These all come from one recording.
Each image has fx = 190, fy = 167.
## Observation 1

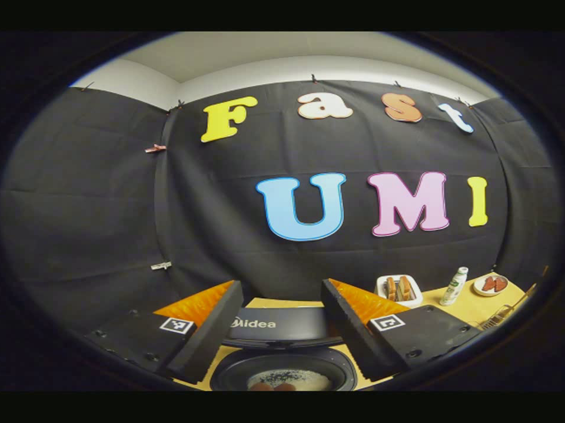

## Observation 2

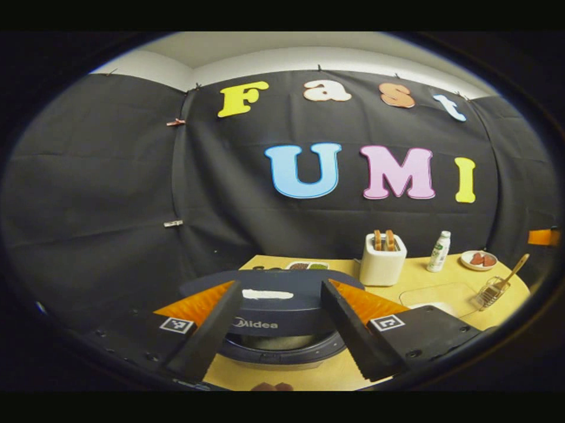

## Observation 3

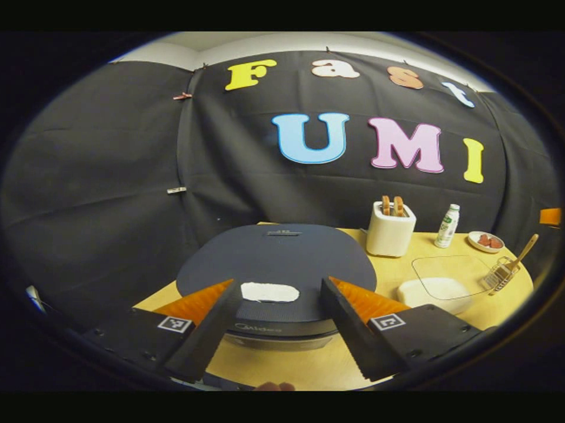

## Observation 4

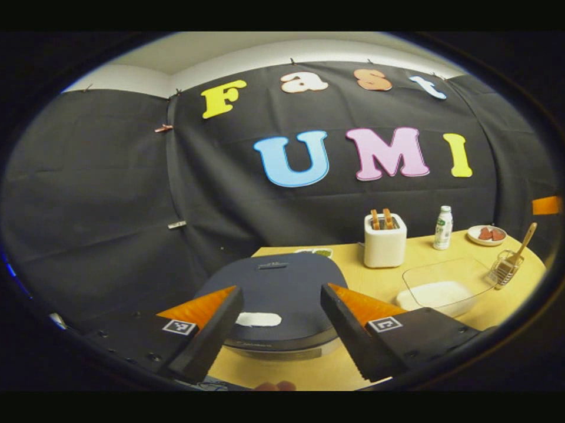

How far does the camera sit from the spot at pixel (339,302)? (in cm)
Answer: 10.7 cm
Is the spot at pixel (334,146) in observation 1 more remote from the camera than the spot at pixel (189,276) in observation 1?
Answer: Nope
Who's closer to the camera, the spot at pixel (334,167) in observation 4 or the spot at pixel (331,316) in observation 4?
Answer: The spot at pixel (331,316) in observation 4
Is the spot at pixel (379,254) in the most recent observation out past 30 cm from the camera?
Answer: Yep
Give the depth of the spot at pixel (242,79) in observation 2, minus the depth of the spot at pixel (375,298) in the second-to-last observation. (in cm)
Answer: 68.4 cm
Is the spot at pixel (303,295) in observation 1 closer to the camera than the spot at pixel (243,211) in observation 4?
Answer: Yep
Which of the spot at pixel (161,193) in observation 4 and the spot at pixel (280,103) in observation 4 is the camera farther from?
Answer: The spot at pixel (161,193) in observation 4
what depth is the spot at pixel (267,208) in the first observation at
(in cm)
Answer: 69.4 cm
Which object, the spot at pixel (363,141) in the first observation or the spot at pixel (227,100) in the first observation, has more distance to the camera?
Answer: The spot at pixel (227,100) in the first observation
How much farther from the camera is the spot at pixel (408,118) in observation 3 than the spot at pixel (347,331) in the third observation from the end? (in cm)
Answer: 48.6 cm
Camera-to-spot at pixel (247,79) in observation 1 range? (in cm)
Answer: 74.4 cm
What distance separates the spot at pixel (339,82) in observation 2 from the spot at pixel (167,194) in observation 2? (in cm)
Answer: 116.9 cm
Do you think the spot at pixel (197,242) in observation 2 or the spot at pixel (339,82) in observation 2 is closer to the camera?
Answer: The spot at pixel (339,82) in observation 2
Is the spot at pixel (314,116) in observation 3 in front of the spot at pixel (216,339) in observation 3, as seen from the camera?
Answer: Nope
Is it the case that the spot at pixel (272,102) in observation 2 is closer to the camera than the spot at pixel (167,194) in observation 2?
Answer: Yep
